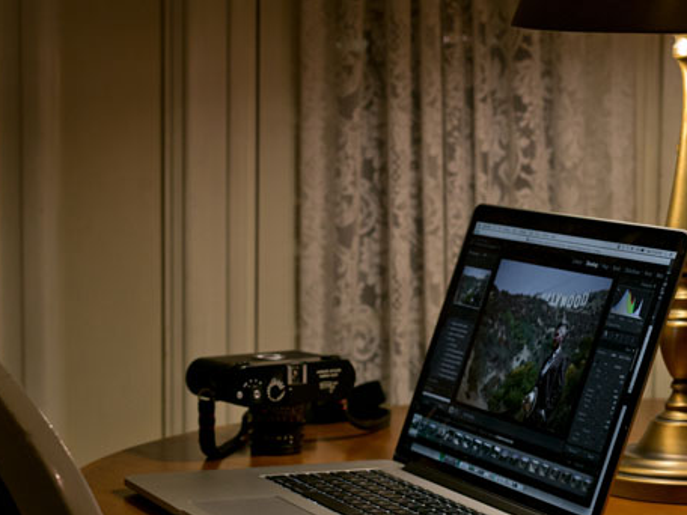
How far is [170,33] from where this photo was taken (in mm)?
2587

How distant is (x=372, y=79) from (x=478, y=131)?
22cm

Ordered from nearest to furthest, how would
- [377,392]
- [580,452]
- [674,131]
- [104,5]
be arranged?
[580,452]
[377,392]
[104,5]
[674,131]

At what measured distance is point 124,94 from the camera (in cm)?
256

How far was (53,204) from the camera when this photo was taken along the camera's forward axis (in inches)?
98.7

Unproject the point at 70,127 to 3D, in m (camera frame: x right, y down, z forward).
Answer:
(-0.46, -0.22, 2.52)

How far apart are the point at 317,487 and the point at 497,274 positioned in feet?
0.98

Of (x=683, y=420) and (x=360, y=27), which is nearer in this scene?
(x=683, y=420)

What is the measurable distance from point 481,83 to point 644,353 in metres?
1.47

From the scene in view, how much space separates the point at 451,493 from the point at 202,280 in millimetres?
1261

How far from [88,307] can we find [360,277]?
51 centimetres

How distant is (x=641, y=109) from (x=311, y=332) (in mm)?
826

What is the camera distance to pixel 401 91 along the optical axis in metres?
2.71

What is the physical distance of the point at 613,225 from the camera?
145cm

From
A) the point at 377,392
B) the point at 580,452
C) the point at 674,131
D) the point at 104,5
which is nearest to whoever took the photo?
the point at 580,452

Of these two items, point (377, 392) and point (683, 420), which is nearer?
point (683, 420)

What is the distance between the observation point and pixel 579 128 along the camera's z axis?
9.50 feet

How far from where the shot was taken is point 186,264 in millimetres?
2642

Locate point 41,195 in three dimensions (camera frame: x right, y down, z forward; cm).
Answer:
(-50, -10, 247)

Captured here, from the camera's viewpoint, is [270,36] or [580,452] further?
[270,36]

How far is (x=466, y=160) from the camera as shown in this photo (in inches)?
110

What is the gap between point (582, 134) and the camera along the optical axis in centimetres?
291

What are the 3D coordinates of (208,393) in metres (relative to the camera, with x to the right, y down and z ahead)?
(-0.15, 0.15, 1.69)
